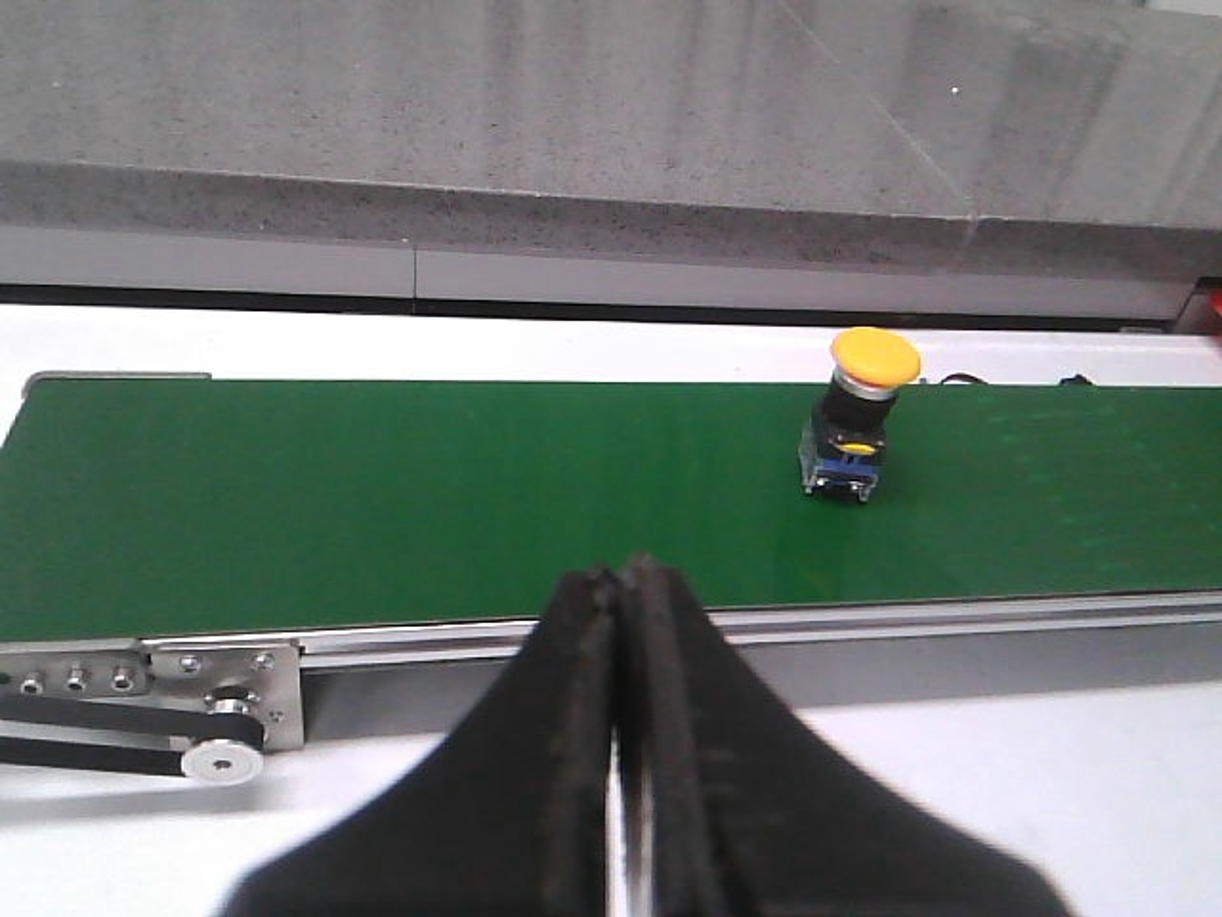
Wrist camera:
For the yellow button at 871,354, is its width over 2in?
No.
